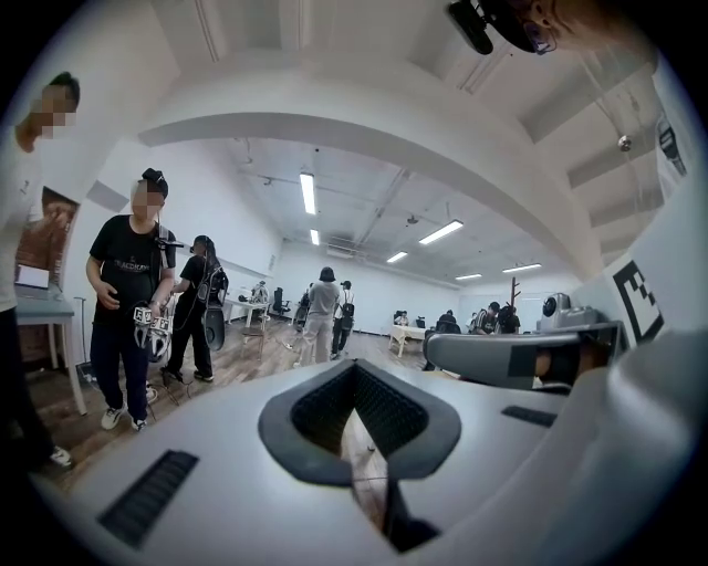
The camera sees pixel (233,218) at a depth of two hundred sixty centimetres.
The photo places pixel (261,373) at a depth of one hundred eighty-nine centimetres.
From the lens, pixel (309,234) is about five hundred fifty-five centimetres away.
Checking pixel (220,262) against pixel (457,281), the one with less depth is pixel (220,262).
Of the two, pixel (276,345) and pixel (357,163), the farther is pixel (276,345).
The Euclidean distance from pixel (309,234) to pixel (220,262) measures three hundred twenty-nine centimetres.
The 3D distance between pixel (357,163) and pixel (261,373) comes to three hundred forty-nine centimetres.
